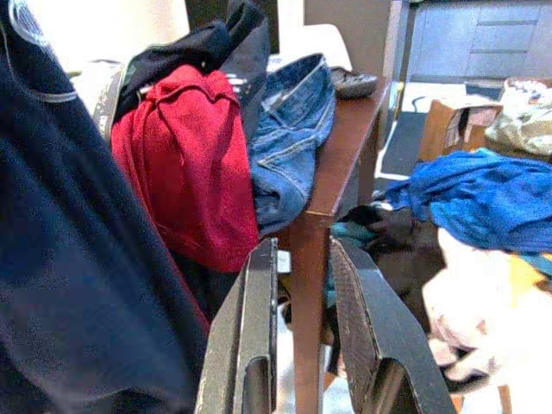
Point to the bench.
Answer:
[345, 147]

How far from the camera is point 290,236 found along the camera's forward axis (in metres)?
0.39

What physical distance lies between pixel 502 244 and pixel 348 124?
284mm

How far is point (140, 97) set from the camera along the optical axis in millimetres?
423

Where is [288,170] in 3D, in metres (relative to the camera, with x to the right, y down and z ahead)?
(0.013, -0.034, 0.370)

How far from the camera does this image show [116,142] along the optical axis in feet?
1.11

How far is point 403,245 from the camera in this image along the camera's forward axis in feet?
1.48

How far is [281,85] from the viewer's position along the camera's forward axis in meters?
0.53

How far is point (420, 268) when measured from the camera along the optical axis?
1.368 ft

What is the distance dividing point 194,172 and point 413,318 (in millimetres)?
268

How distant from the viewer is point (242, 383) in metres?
0.06

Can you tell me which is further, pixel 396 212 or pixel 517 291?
pixel 396 212

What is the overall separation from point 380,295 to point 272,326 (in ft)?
0.09

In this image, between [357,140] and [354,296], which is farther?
[357,140]

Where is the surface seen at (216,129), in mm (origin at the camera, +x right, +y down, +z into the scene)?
(-57, -71, 338)

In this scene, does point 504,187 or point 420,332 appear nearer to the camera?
point 420,332

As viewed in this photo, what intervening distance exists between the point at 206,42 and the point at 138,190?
0.20m

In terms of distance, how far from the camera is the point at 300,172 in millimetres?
385
